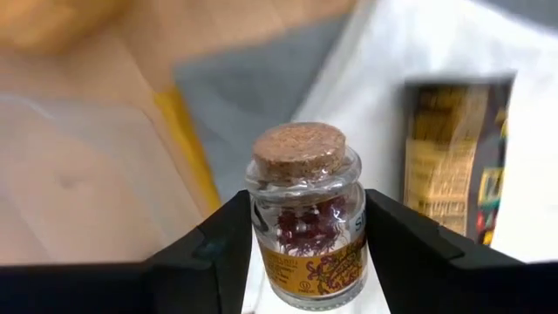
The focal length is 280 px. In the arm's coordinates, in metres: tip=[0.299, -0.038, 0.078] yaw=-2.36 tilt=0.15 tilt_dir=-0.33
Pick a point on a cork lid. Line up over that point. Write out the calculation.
Cork lid: pixel (299, 150)
Going straight down, the gripper lands at: (306, 204)
Error right in the picture ≈ -0.003 m
Error up in the picture ≈ 0.025 m
Picture right, in the arm's axes = (cos(yaw), sin(yaw)) = (cos(-2.36), sin(-2.36)) = (-0.710, -0.704)
Picture up, in the arm's axes = (-sin(yaw), cos(yaw)) = (0.704, -0.710)
Move = error right × picture right + error up × picture up = -0.003 × (-0.710, -0.704) + 0.025 × (0.704, -0.710) = (0.020, -0.016) m
Goal = tip + move = (0.299, -0.038) + (0.020, -0.016) = (0.319, -0.054) m
Length of the move = √(0.020² + (-0.016)²) = 0.026 m
Lined up already (within 0.02 m)? 0.026 ≥ 0.02, so no
